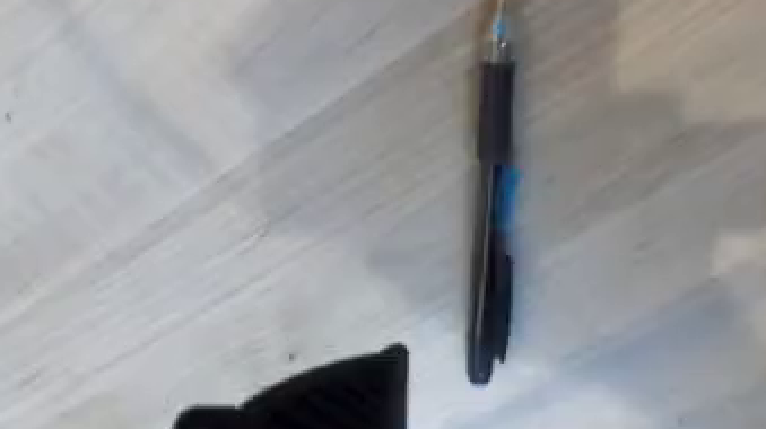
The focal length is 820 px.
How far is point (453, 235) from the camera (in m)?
0.305
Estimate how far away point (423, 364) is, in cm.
33.2
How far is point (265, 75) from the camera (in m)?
0.277
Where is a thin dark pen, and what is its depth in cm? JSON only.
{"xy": [489, 197], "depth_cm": 29.2}
